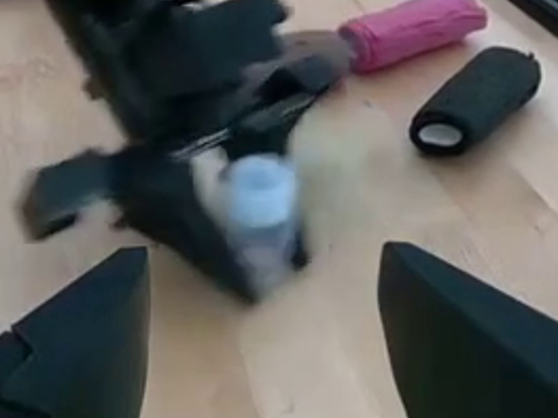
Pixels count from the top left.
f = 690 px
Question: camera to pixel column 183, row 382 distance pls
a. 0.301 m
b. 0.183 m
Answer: a

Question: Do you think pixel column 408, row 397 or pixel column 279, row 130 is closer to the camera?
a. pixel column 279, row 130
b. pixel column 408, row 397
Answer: b

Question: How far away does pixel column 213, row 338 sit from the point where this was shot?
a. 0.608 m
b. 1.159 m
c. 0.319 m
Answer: c

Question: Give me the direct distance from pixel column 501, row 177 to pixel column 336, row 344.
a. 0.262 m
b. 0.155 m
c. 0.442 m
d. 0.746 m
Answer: b

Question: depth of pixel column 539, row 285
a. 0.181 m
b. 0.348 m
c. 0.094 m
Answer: b

